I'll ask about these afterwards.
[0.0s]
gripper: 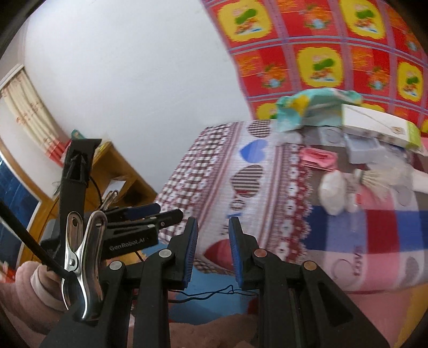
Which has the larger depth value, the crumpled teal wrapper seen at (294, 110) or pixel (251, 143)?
pixel (251, 143)
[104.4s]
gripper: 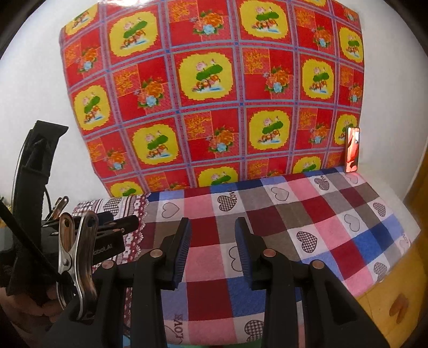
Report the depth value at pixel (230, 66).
~11.8 inches
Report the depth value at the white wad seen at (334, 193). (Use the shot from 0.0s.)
~8.0 inches
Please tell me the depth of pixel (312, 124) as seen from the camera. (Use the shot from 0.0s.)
~13.8 inches
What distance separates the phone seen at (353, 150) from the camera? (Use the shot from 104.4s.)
~16.4 inches
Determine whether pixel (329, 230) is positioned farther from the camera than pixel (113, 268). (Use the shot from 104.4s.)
yes
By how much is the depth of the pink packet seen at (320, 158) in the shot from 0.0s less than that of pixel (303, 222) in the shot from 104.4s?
3.0 inches
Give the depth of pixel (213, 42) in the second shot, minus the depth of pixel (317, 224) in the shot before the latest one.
1.6 inches
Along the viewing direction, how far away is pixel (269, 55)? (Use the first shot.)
~11.5 inches
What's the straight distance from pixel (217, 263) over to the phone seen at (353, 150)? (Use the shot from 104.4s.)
~21.9 inches
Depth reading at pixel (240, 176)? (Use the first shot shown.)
~14.1 inches
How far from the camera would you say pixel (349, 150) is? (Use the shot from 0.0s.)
~9.3 inches
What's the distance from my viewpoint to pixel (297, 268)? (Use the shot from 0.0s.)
~2.7 inches
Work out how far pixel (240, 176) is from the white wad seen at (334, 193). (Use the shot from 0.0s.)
~7.9 inches
